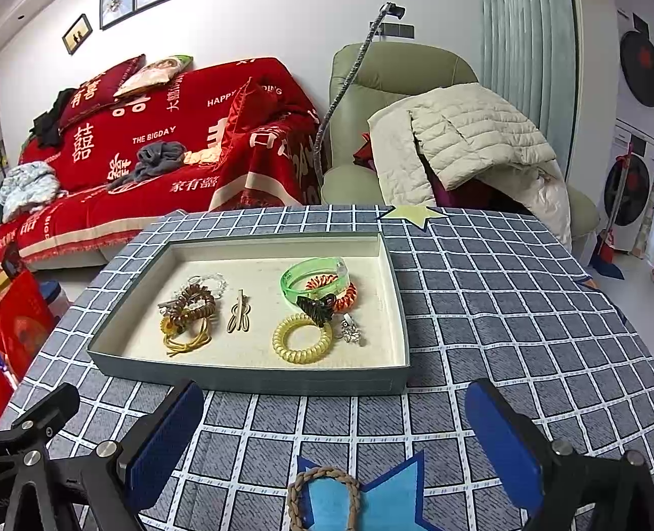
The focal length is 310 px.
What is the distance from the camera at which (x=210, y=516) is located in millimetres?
143

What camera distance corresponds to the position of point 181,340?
10.98 inches

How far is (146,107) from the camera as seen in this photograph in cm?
144.4

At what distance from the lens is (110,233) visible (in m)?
1.134

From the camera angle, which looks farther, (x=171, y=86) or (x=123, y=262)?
(x=171, y=86)

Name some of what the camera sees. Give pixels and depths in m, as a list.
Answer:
- tray (251,378): 0.217 m

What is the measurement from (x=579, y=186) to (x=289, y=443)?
153.0cm

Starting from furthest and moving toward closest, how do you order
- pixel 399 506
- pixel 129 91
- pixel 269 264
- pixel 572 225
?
pixel 129 91 → pixel 572 225 → pixel 269 264 → pixel 399 506

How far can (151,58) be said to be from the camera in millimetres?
1501

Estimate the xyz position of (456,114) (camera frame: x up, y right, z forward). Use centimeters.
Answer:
(39.2, 32.4, 67.6)

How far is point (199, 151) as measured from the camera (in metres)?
1.408

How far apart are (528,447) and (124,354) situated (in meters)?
0.336

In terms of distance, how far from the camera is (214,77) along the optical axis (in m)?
1.408

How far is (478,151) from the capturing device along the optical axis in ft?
2.012

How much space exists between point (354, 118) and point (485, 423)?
128.6cm

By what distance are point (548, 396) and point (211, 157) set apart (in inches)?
59.73

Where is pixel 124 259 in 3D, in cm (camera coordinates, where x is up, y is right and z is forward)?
(1.7, -32.7, 42.9)

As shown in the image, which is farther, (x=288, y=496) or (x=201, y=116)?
(x=201, y=116)
